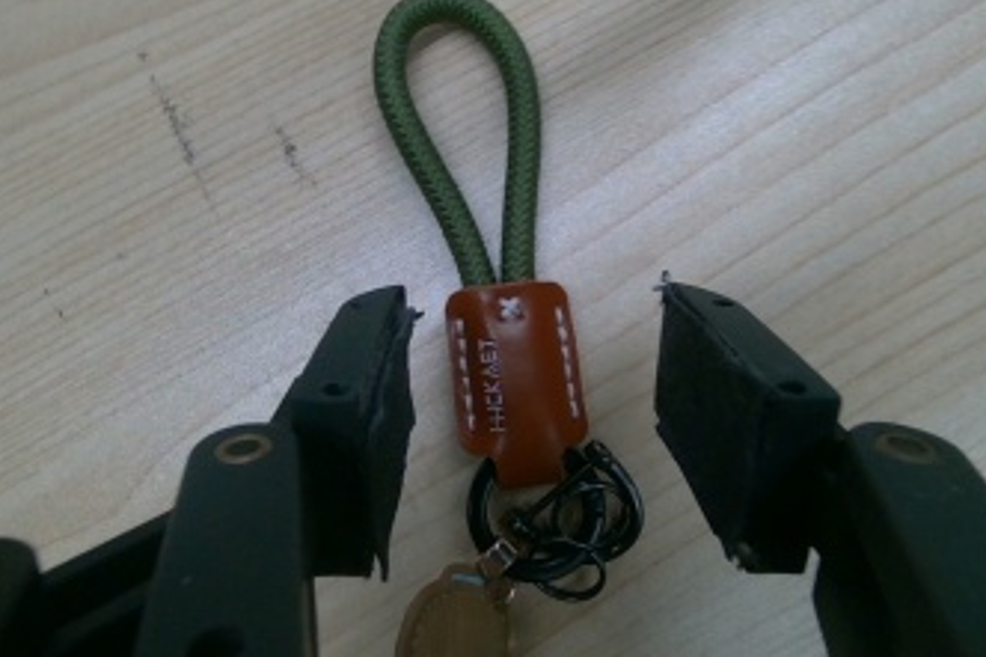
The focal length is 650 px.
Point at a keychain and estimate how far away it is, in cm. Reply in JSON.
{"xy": [550, 539], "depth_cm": 12.7}
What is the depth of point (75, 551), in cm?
13.8
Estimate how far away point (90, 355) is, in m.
0.141
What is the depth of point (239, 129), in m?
0.143
